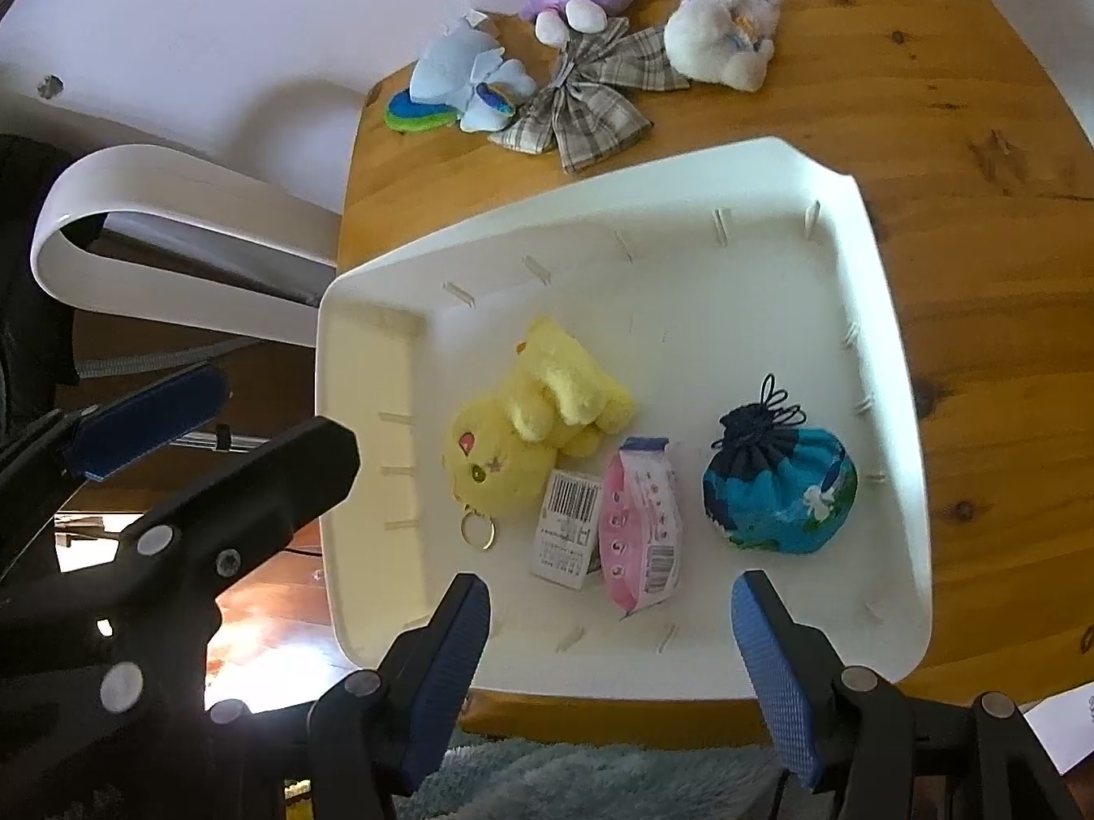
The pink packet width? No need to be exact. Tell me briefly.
Probably around 4 centimeters.
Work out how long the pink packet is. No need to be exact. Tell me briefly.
Best guess, 9 centimeters.
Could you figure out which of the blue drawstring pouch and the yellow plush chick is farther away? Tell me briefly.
That would be the yellow plush chick.
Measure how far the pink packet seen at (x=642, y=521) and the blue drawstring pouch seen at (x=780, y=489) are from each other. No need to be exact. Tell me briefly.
Around 7 centimeters.
